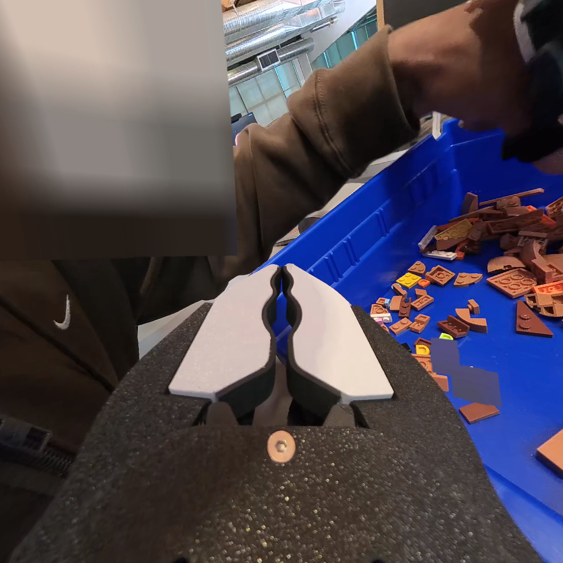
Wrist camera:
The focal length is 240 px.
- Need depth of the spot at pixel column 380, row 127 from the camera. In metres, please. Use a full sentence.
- In camera coordinates, the spot at pixel column 380, row 127 has a depth of 0.190 metres.
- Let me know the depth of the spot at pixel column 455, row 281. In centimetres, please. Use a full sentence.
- The z-distance from the camera to the spot at pixel column 455, row 281 is 20.0 centimetres.
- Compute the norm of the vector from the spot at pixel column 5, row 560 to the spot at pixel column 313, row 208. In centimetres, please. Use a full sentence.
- distance from the spot at pixel column 5, row 560 to the spot at pixel column 313, row 208 is roughly 31.3 centimetres
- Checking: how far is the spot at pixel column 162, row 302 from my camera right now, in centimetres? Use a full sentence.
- Seen from the camera, the spot at pixel column 162, row 302 lies at a depth of 29.7 centimetres.
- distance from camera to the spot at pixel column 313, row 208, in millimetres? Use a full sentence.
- From the viewpoint of this photo, the spot at pixel column 313, row 208 is 248 millimetres away.
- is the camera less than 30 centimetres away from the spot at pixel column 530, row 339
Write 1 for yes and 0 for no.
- 1
